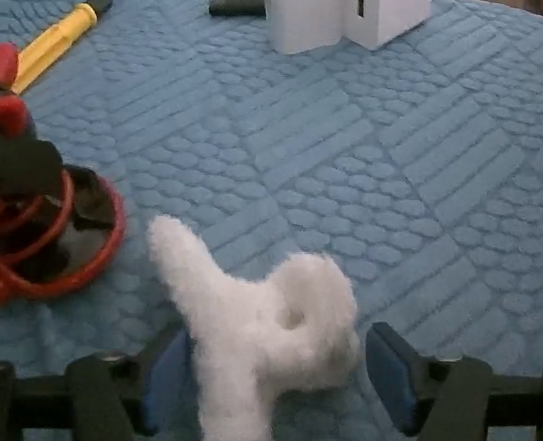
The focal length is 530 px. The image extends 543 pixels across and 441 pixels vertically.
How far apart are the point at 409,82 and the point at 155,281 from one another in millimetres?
178

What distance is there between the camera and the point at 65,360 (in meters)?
0.20

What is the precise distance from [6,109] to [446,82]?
0.23 meters

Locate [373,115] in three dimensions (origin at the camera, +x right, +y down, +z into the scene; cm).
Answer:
(5.4, -5.6, 27.2)

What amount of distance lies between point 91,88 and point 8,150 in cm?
16.5

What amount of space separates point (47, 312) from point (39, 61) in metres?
0.18

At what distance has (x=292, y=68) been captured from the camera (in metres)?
0.30

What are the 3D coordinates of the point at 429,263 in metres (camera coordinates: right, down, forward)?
(0.066, 0.018, 0.215)

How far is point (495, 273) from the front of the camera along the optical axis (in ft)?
0.69

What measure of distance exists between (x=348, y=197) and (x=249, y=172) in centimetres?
5.0

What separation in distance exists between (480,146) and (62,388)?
0.23m

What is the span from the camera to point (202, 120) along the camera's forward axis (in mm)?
279

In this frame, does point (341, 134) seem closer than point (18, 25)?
Yes

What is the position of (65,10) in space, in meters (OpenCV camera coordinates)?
(-0.161, -0.162, 0.366)

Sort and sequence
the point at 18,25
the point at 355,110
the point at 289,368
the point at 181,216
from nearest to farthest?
the point at 289,368, the point at 181,216, the point at 355,110, the point at 18,25

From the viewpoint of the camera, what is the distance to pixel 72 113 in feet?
0.96

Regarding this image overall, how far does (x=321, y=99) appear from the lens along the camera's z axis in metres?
0.28

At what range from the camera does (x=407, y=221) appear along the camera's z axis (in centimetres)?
23.1

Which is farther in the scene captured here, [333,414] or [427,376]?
[333,414]

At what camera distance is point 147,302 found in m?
0.21

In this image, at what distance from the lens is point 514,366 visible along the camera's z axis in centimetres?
18.0

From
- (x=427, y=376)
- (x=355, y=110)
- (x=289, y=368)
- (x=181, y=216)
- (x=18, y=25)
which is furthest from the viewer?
(x=18, y=25)

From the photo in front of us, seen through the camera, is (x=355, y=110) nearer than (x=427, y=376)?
No
